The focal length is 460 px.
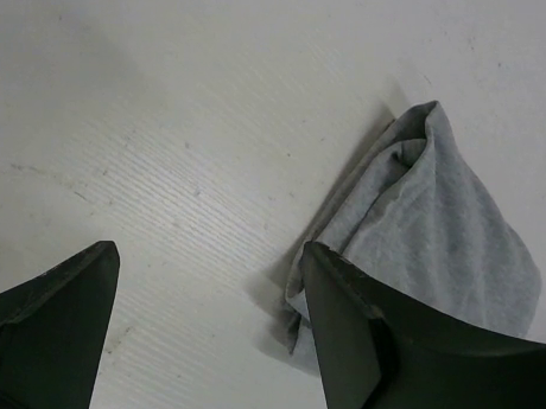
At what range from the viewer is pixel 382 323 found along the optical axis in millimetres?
82

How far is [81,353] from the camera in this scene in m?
0.108

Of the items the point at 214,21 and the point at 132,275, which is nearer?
the point at 132,275

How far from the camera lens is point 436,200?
32.8cm

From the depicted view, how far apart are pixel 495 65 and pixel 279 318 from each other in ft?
0.950

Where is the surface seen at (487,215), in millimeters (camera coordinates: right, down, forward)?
(155, 8, 354)

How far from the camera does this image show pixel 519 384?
1.88 inches

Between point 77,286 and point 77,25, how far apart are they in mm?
151

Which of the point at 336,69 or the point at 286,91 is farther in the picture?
the point at 336,69

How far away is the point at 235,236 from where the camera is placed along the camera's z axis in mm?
261

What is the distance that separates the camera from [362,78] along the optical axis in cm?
31.6

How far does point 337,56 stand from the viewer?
303mm

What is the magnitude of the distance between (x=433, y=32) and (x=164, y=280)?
27.3 centimetres

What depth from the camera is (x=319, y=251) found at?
131 millimetres

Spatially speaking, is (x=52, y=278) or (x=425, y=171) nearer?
(x=52, y=278)

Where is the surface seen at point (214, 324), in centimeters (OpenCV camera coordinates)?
(-3.3, 6.6, 25.4)

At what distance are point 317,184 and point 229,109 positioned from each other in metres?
0.076
